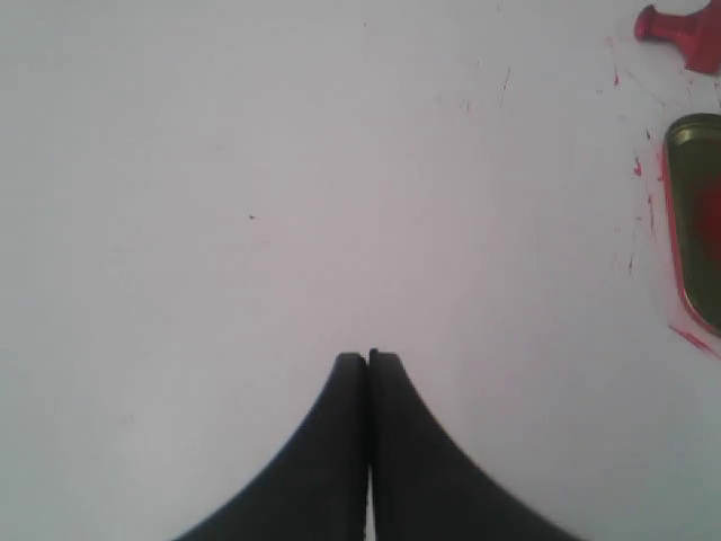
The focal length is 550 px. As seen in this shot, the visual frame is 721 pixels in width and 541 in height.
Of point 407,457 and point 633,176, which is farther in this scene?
point 633,176

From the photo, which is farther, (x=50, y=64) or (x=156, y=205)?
(x=50, y=64)

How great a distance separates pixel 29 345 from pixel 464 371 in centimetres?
20.0

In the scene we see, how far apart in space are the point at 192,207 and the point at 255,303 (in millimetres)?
67

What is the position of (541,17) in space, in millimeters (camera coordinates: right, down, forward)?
(118, -147, 362)

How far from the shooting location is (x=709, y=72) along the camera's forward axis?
1.103 feet

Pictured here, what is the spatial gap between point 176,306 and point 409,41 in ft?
0.717

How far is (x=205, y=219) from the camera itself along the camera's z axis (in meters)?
0.292

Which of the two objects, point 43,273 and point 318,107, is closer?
point 43,273

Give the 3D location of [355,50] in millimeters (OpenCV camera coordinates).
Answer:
(-2, -123, 353)

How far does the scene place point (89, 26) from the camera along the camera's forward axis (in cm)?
36.5

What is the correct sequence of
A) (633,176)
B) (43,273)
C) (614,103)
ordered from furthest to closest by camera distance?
1. (614,103)
2. (633,176)
3. (43,273)

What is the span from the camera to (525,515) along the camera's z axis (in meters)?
0.064

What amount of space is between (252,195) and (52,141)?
123 mm

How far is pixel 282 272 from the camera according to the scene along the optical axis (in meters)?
0.276

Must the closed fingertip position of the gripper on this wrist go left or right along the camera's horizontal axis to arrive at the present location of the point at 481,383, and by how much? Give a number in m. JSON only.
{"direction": "right", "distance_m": 0.053}

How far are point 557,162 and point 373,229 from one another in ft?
0.359

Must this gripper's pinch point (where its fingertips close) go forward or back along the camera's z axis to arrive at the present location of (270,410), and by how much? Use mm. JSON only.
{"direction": "forward", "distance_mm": 123}

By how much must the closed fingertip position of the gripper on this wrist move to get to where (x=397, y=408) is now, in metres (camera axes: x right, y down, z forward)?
(0.005, -0.005, -0.029)

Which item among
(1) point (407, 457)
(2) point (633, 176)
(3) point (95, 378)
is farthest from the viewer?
(2) point (633, 176)

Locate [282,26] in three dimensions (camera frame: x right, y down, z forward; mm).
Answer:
(-50, -142, 363)

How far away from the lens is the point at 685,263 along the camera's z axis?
274 mm

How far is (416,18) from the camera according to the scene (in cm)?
36.6

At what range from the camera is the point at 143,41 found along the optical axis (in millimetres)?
357

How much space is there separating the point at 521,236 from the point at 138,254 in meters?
0.195

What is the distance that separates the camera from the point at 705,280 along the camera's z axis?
26.9cm

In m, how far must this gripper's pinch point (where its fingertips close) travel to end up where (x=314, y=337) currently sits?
0.142
